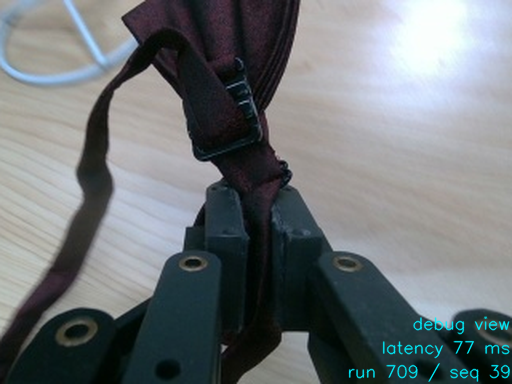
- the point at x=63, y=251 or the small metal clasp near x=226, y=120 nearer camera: the small metal clasp near x=226, y=120
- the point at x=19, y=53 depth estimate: 0.255 m
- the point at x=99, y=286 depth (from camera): 0.171 m
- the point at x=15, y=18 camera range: 0.275 m
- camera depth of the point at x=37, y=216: 0.191 m
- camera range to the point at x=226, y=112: 0.093 m
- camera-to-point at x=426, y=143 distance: 0.202 m
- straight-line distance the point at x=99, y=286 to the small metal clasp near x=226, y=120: 0.126 m
